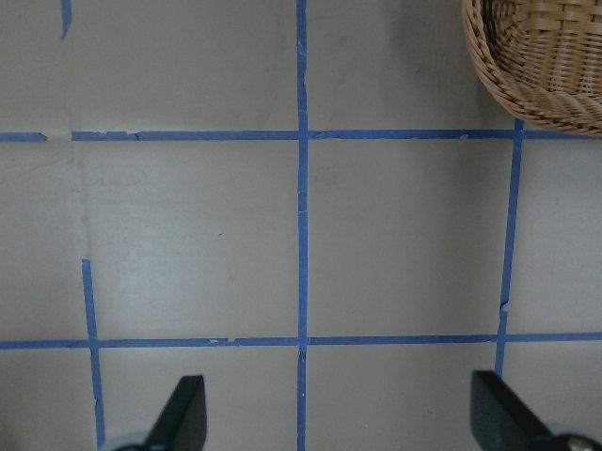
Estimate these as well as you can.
(1) I want to know how far the spot at pixel (238,31) is from the camera. In cm, please.
Solution: Depth: 45 centimeters.
(2) What's the range from the camera to the spot at pixel (340,35)? In cm, please.
Solution: It's 46 centimeters away.
(3) Find the distance between the spot at pixel (185,31) and the camera. In cm, please.
Solution: The depth is 45 centimeters.
(4) Work out which of the spot at pixel (466,308) and the spot at pixel (492,79) is closer to the camera.
Solution: The spot at pixel (492,79), it seems.
(5) From where the camera sits, does the spot at pixel (471,28) lie nearer than the spot at pixel (342,98)? (yes/no)
Solution: yes
